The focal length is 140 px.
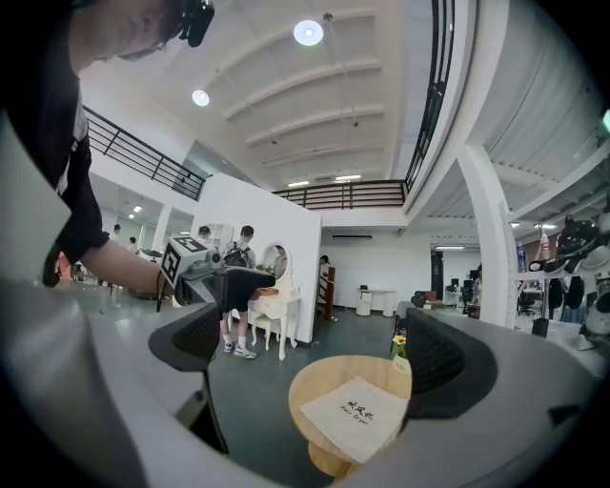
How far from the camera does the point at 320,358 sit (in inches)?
63.42

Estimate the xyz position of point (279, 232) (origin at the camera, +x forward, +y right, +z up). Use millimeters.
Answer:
(2468, -480, 119)

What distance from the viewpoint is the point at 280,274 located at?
2260 millimetres

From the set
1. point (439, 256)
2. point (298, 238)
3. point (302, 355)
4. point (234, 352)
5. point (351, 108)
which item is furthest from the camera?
point (439, 256)

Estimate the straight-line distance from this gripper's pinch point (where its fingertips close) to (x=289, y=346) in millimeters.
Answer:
2376

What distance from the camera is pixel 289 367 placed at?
4.474 ft

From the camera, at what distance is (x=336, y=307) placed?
14.291 feet

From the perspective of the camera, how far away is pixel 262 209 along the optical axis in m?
2.724

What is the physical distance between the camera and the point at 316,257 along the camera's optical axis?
7.104 feet

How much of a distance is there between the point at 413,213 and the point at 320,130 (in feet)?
14.034

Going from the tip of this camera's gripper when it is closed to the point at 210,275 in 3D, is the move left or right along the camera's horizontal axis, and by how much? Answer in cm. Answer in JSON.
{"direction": "left", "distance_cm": 16.4}

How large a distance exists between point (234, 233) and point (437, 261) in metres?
7.364

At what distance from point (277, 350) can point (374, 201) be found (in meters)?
3.829

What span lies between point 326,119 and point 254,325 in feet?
19.243

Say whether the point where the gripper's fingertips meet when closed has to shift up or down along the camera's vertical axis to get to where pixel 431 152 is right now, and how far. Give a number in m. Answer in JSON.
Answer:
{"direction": "up", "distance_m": 1.193}

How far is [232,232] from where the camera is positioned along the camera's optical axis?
287.0 centimetres

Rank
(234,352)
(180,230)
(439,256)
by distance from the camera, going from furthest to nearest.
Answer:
(439,256) → (180,230) → (234,352)

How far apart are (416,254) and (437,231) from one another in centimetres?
112.4

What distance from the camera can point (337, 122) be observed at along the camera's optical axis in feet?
13.606

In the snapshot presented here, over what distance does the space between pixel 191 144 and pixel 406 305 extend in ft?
22.114

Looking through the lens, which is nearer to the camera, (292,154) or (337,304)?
(337,304)

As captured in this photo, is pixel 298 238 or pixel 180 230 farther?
pixel 180 230

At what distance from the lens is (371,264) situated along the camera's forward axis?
4149mm

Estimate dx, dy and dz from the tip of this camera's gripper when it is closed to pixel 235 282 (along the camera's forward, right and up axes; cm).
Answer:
(16.2, -13.8, -3.5)

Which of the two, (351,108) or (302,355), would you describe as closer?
(302,355)

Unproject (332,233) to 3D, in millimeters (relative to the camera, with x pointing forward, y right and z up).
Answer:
(4717, 811, 195)

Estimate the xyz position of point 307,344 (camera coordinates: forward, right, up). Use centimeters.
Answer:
(189.4, -0.2, -158.9)
